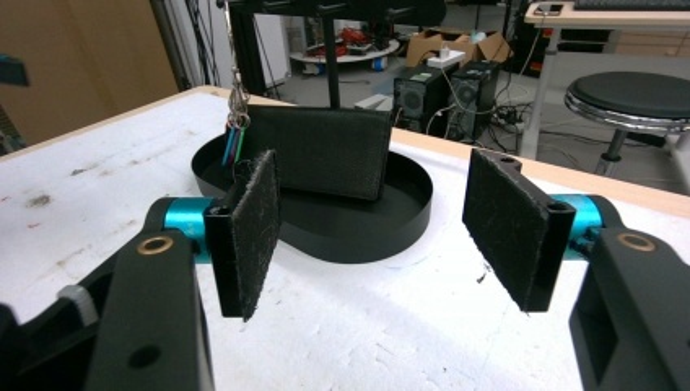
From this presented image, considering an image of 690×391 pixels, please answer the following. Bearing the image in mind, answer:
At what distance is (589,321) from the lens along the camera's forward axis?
70 mm

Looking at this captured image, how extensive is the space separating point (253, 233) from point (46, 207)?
455 millimetres

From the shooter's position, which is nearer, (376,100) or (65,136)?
(65,136)

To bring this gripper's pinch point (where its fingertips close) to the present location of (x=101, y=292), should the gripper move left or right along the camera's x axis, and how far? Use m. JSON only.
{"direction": "left", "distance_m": 0.060}

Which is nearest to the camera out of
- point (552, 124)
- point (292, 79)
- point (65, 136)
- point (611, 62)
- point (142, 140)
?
point (142, 140)

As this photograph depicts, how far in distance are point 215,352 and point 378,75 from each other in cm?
274.9

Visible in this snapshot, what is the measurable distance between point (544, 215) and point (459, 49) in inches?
99.01

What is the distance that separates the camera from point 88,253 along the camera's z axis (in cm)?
33.9

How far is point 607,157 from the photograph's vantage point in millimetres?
992

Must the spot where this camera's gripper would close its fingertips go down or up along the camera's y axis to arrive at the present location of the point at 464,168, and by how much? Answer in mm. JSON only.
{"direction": "up", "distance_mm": 38}

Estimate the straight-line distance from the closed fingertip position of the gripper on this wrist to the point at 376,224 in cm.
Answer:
23.6

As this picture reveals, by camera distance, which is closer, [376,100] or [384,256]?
[384,256]

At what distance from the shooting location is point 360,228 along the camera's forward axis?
34.2 cm

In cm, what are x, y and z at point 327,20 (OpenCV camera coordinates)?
(-1.6, -16.7, 33.7)

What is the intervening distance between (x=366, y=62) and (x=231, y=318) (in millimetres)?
3076

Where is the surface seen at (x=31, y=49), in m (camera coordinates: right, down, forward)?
(-1.202, -0.557, 1.351)

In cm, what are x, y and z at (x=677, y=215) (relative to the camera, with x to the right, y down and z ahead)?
(31.4, 2.0, 33.2)

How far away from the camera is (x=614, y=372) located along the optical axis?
0.185 ft

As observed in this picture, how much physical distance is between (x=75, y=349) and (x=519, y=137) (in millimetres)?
1989

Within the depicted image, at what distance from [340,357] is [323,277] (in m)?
0.072

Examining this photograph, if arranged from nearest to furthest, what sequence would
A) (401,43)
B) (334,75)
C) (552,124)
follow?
(334,75) → (552,124) → (401,43)

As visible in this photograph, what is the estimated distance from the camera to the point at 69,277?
0.313 meters

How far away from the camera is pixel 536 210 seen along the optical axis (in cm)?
7.5

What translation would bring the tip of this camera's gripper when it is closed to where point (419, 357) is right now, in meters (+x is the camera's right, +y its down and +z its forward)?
(0.040, 0.101, 0.120)

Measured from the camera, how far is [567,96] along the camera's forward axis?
37.06 inches

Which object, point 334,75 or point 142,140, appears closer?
point 334,75

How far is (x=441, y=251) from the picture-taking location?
0.310m
